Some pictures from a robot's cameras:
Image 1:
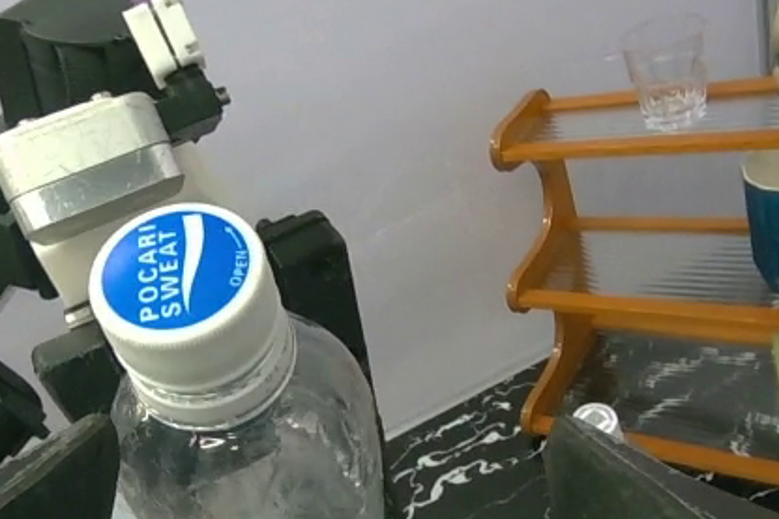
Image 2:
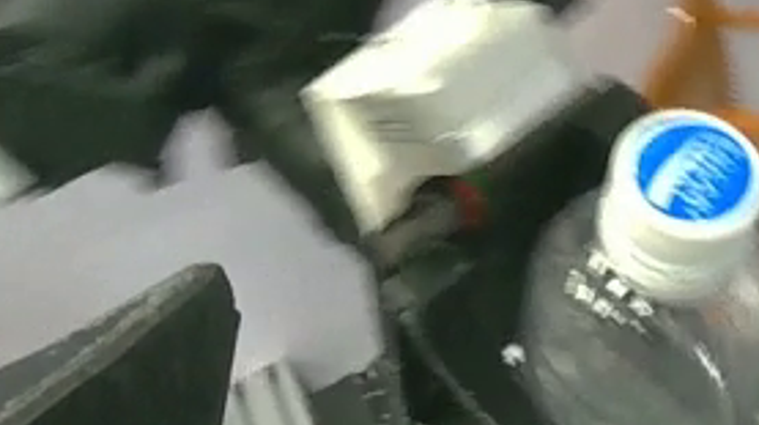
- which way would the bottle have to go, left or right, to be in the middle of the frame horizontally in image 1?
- right
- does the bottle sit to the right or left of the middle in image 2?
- right
